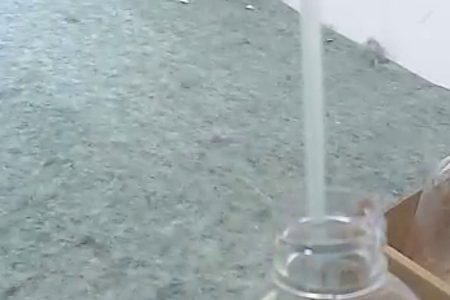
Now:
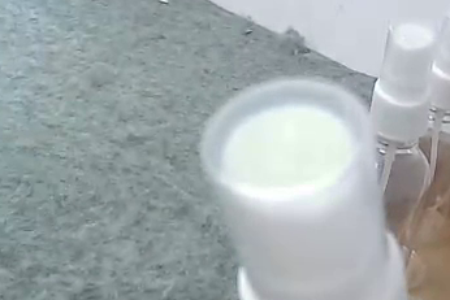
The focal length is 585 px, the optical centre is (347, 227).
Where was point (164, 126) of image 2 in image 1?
[247, 129]
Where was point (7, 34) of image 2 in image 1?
[104, 34]
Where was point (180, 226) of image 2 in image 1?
[260, 229]
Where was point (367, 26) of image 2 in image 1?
[448, 39]
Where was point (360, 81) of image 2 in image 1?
[440, 94]
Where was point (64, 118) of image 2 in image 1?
[155, 117]
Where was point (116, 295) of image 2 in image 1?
[199, 292]
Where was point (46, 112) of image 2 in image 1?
[138, 110]
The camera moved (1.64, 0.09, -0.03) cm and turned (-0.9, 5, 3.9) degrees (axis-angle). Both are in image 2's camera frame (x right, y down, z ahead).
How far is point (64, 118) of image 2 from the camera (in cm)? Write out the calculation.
Same point in image 1: (155, 117)
Lens distortion: small
Without the rotation = (155, 117) rotated by (0.9, -5, -3.9) degrees = (88, 119)
Disparity in x = 88 - 64 = 24 px
Pixels from centre = 88 - 347 = -259 px
Depth = (focal length · move right - pixels from centre · move ahead) / disparity = (585 · 1.64 - (-259) · (-0.03)) / 24 = (959.4 - 7.77) / 24 = 951.63 / 24 = 39.7 cm
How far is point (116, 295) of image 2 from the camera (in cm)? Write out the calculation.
Same point in image 1: (199, 292)
Lens distortion: small
Without the rotation = (199, 292) rotated by (0.9, -5, -3.9) degrees = (148, 296)
Disparity in x = 148 - 116 = 32 px
Pixels from centre = 148 - 347 = -199 px
Depth = (focal length · move right - pixels from centre · move ahead) / disparity = (585 · 1.64 - (-199) · (-0.03)) / 32 = (959.4 - 5.97) / 32 = 953.43 / 32 = 29.8 cm
